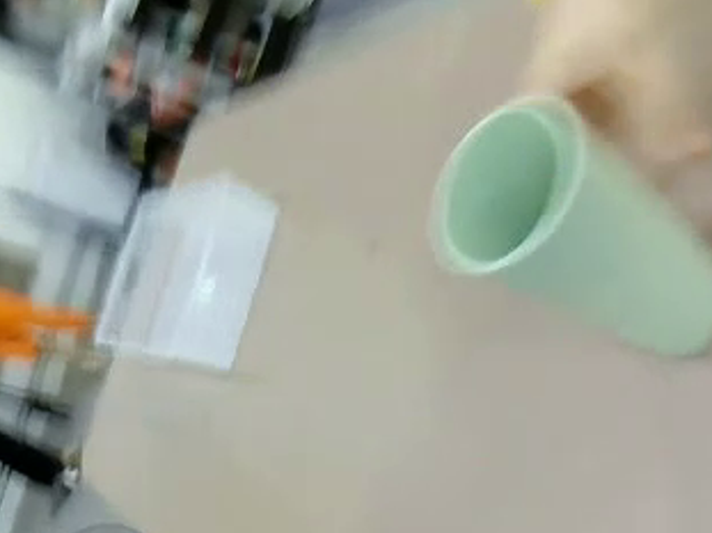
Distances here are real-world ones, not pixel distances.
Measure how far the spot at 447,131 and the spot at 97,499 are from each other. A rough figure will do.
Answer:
307 centimeters
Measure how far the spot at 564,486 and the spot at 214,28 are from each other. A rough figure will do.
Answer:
290 centimeters
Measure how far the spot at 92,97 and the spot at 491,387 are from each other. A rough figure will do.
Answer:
383 centimeters
